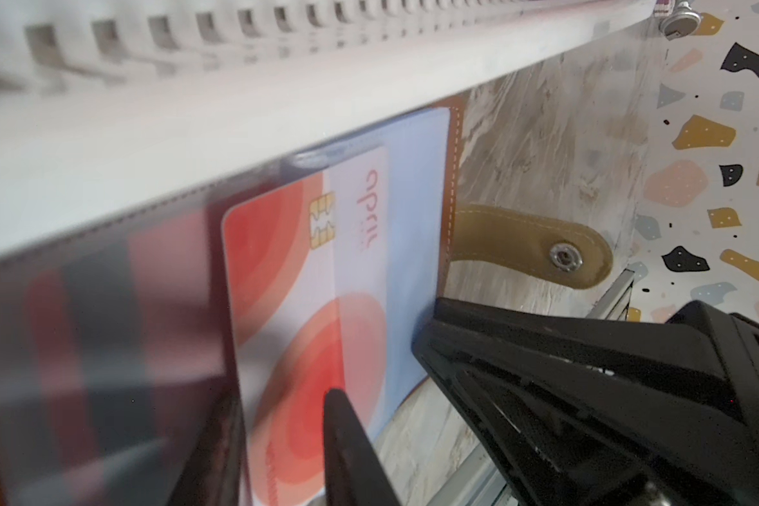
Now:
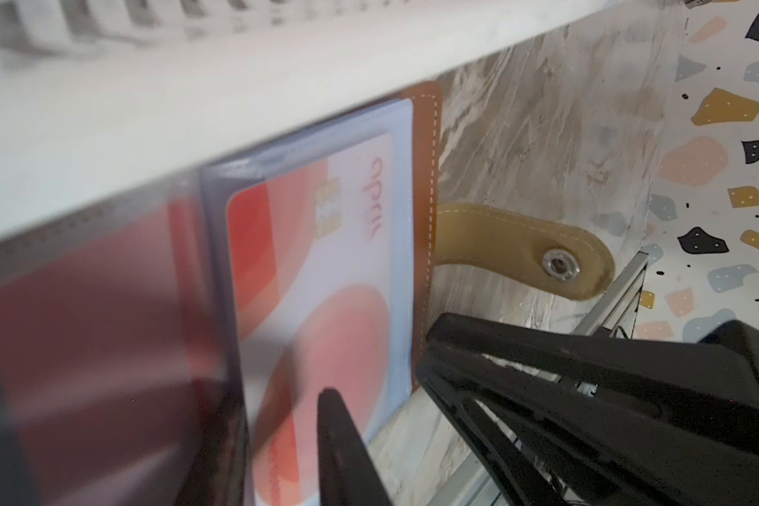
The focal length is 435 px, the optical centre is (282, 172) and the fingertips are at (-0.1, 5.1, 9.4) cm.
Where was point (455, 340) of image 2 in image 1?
[451, 320]
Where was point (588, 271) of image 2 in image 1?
[589, 263]
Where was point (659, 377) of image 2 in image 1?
[632, 351]
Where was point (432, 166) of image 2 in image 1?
[453, 170]
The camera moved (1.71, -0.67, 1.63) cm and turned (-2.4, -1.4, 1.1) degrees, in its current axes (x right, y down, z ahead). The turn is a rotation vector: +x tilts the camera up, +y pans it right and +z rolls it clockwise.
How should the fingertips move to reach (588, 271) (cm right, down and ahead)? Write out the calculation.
In image 1: (589, 263)
Lens distortion: small
Without the rotation = (589, 263) rotated by (2.4, 1.4, -1.1) degrees = (604, 240)
Parallax in y = 240 - 271 = -31 px
Pixels from centre = 240 - 172 = 68 px
Depth = (focal length * move down - pixels from centre * move ahead) / parallax = (435 * (-0.67) - 68 * 1.63) / (-31) = (-291.45 - 110.84) / (-31) = -402.29 / (-31) = 13.0 cm
Right of the camera: about 9.1 cm
Down from the camera: about 2.8 cm
Offset = (right, down, depth) - fingertips = (9.1, 2.8, 13.0) - (-0.1, 5.1, 9.4) = (9.2, -2.3, 3.6) cm
Between the fingers? no
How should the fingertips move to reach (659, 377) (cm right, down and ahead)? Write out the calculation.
In image 1: (632, 351)
Lens distortion: small
Without the rotation = (632, 351) rotated by (2.4, 1.4, -1.1) degrees = (647, 327)
Parallax in y = 327 - 377 = -50 px
Pixels from centre = 327 - 172 = 155 px
Depth = (focal length * move down - pixels from centre * move ahead) / parallax = (435 * (-0.67) - 155 * 1.63) / (-50) = (-291.45 - 252.65) / (-50) = -544.1 / (-50) = 10.9 cm
Right of the camera: about 9.5 cm
Down from the camera: about 4.8 cm
Offset = (right, down, depth) - fingertips = (9.5, 4.8, 10.9) - (-0.1, 5.1, 9.4) = (9.6, -0.3, 1.5) cm
Between the fingers? no
